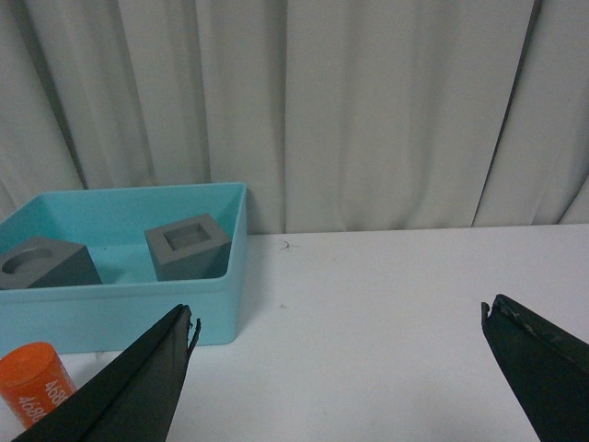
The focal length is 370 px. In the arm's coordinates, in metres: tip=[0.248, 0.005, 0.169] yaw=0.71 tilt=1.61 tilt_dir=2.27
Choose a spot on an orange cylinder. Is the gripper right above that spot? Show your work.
Orange cylinder: at (36, 385)
Spot straight below the gripper: below the picture
Offset right in the picture ~ -0.228 m
Offset up in the picture ~ 0.127 m
Picture right, in the arm's axes = (cos(yaw), sin(yaw)) = (cos(0.71), sin(0.71)) = (0.758, 0.652)
Picture up, in the arm's axes = (-sin(yaw), cos(yaw)) = (-0.652, 0.758)
Move = offset right * picture right + offset up * picture up = -0.228 * (0.758, 0.652) + 0.127 * (-0.652, 0.758) = (-0.256, -0.052) m
Target = tip + move = (0.248, 0.005) + (-0.256, -0.052) = (-0.008, -0.047) m
Length of the move = sqrt((-0.256)**2 + (-0.052)**2) = 0.261 m
Lined up (within 0.02 m)? 0.261 >= 0.02, so no
